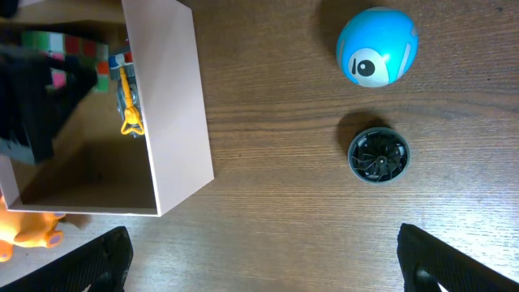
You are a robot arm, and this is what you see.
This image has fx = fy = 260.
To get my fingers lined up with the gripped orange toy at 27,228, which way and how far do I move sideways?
Left by 300 mm.
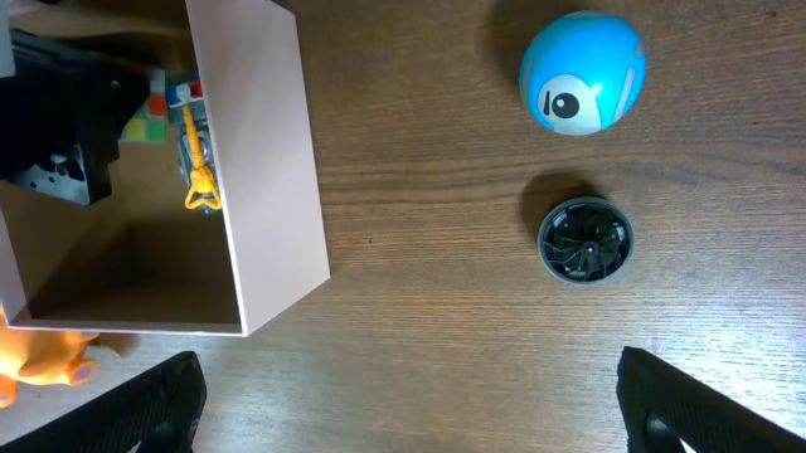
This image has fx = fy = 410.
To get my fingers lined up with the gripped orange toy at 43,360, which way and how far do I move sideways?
Left by 300 mm.
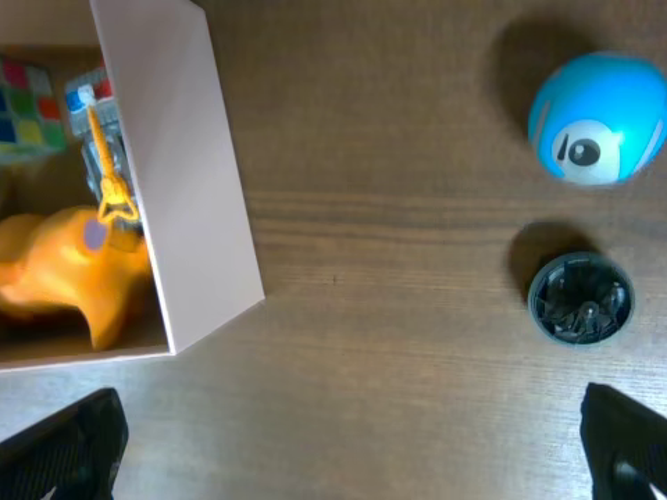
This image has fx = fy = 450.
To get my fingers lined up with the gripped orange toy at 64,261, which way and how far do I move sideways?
Left by 144 mm.
